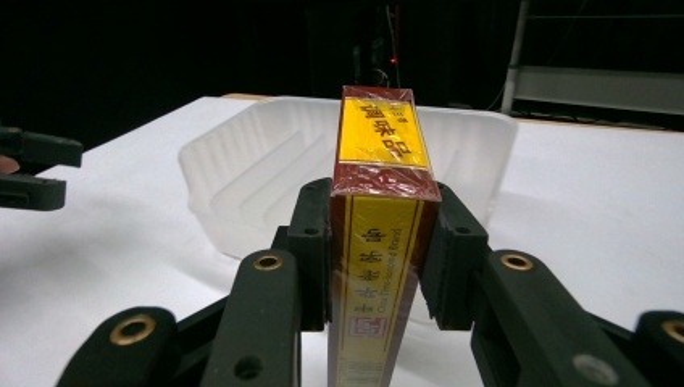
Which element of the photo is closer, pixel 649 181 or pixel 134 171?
pixel 649 181

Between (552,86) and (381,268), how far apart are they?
5.808 feet

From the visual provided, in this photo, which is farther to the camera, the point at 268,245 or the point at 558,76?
the point at 558,76

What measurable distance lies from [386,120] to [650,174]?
356 millimetres

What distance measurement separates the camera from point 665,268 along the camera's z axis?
242mm

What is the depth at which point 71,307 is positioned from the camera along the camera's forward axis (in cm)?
27.2

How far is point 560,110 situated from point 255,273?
2.01m

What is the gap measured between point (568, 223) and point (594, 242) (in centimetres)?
2.5

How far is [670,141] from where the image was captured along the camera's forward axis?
0.38 m

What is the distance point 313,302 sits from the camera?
3.18 inches

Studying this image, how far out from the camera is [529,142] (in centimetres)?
40.4

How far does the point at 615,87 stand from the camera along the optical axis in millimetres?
1427

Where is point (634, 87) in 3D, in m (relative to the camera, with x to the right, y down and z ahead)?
(1.184, -0.429, 1.398)

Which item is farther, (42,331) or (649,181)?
(649,181)

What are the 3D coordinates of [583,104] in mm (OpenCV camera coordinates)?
(1054, -393, 1509)

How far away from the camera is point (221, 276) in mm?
282

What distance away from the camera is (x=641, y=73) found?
1375mm

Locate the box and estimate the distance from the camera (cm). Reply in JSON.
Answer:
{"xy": [379, 234], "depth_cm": 8.7}
